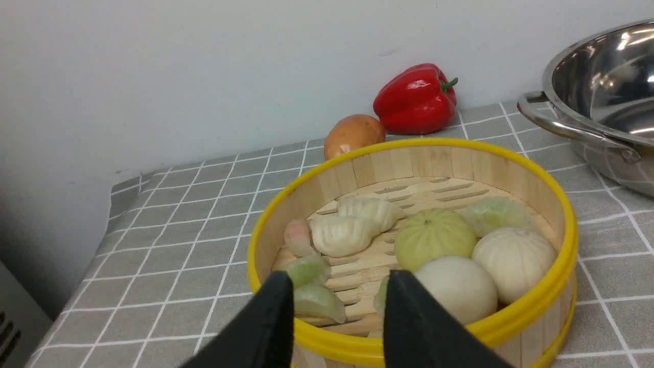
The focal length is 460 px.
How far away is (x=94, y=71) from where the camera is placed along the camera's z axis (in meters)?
0.566

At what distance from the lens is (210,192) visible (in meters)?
0.543

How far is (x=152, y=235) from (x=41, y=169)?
27.7 centimetres

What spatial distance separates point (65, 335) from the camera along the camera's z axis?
39.1 centimetres

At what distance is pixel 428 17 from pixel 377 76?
86 millimetres

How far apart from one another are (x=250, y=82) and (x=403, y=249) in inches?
13.20

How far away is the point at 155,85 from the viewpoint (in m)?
0.572

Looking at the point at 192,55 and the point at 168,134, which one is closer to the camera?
the point at 192,55

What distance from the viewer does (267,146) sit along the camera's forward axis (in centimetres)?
61.3

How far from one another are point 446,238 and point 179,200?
13.83 inches

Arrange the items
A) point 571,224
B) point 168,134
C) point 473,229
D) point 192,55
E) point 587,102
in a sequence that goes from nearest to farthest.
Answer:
point 571,224
point 473,229
point 587,102
point 192,55
point 168,134

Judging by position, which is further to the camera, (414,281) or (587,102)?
(587,102)

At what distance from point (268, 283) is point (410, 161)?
12.90 inches

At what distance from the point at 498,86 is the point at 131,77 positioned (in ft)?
1.459

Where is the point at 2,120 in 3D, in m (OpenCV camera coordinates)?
(-0.431, -0.090, 0.610)

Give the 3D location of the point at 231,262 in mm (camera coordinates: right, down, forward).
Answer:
(-90, 68, 425)

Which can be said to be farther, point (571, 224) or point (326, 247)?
point (326, 247)

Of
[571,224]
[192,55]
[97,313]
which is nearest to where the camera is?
[571,224]

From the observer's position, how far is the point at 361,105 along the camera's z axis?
575 millimetres

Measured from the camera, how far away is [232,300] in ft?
1.257

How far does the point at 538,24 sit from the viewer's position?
51.3 cm

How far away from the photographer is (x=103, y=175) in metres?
0.650

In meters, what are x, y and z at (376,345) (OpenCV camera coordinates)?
(0.023, 0.075, 0.222)
